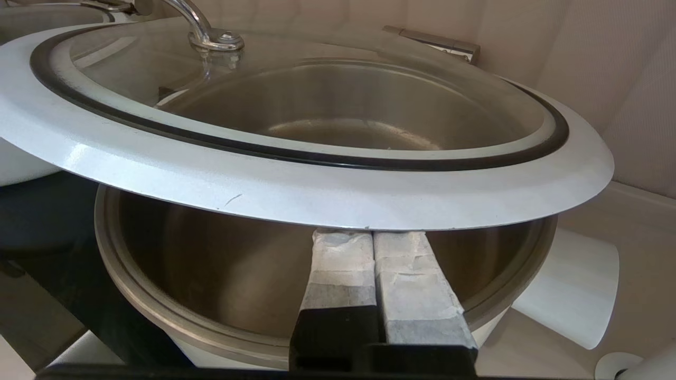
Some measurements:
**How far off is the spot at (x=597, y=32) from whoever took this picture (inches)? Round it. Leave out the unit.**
12

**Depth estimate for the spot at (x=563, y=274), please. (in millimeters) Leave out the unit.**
191

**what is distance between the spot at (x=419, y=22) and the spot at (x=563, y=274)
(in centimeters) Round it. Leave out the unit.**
30

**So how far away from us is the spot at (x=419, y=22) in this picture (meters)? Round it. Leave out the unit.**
0.38

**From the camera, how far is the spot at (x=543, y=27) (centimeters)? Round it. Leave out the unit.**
32

